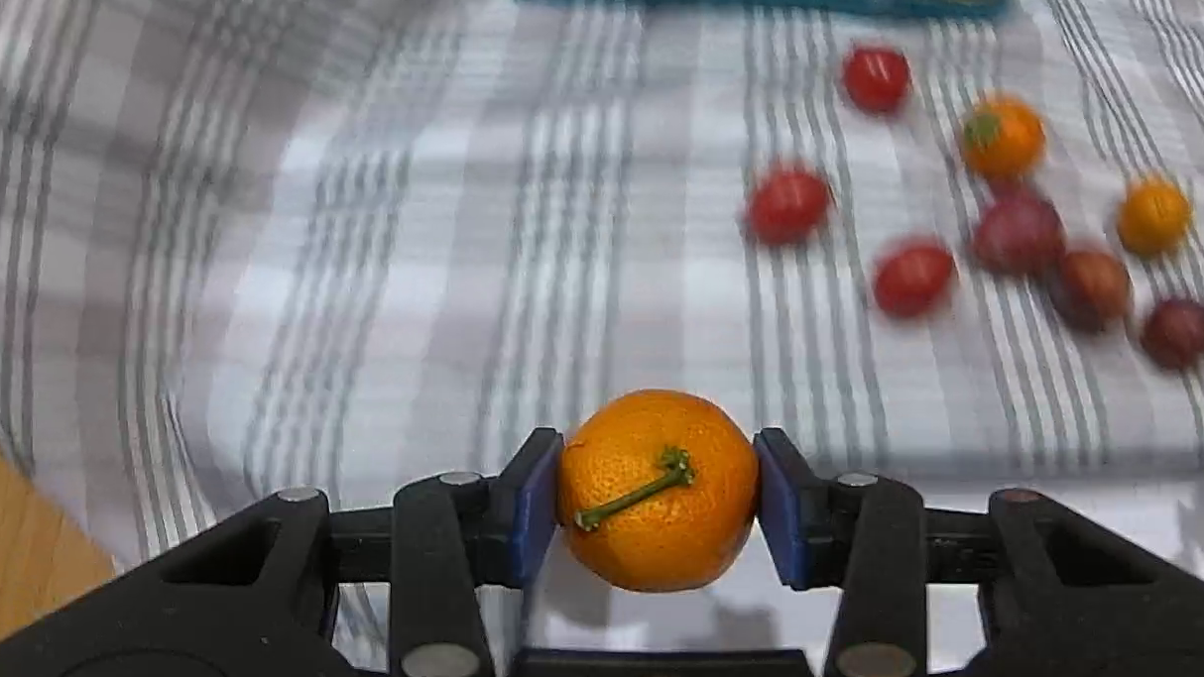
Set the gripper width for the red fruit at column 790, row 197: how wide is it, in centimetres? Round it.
3 cm
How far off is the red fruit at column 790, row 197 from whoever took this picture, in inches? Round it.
11 in
